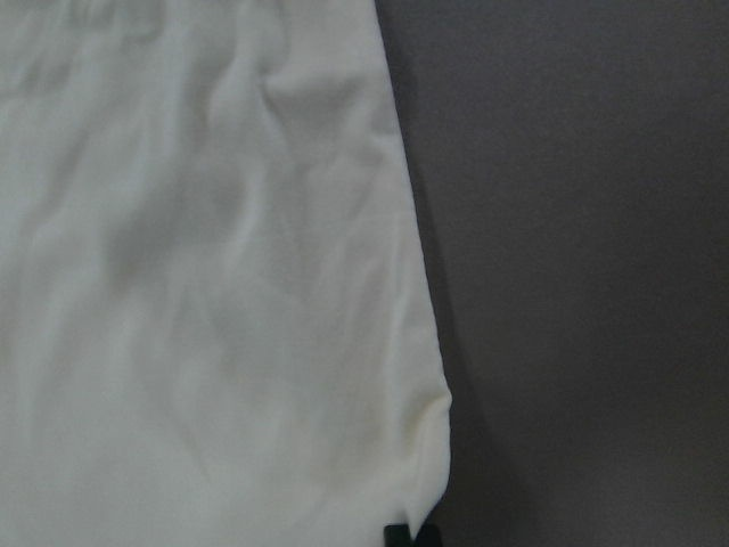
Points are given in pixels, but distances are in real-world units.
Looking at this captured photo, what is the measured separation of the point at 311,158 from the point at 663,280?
11.0cm

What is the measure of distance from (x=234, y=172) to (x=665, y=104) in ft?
0.421

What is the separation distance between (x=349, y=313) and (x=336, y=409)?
0.100 feet

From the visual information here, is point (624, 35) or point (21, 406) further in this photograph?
point (21, 406)

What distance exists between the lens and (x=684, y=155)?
0.149m

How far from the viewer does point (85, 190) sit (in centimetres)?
17.2

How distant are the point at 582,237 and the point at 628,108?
0.038 m

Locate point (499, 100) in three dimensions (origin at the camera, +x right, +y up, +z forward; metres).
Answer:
(0.039, 0.050, 0.155)

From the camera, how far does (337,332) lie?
16.5 cm

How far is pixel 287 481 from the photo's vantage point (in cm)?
16.7

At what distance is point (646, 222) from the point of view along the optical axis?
0.152 meters

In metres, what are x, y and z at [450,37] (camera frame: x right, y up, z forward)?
(0.025, 0.069, 0.156)

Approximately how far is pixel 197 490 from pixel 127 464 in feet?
0.084

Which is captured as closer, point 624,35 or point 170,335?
point 624,35

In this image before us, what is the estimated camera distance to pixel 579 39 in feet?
0.494

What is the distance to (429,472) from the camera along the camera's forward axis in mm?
155

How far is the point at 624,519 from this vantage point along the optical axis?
0.524ft

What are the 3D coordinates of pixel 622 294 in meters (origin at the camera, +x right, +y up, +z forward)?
(0.075, -0.007, 0.155)

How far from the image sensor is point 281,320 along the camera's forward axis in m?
0.166
